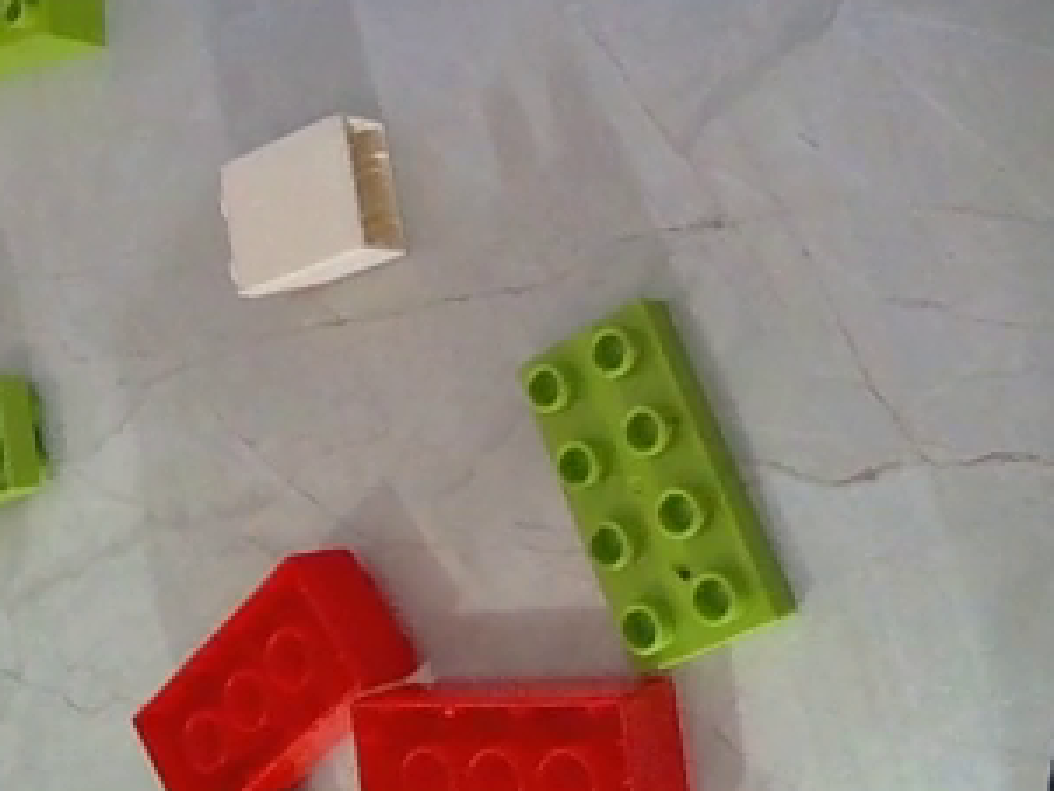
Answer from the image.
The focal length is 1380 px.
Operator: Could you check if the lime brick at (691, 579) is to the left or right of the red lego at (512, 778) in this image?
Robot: right
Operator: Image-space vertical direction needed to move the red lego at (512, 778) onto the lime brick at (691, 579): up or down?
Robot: up
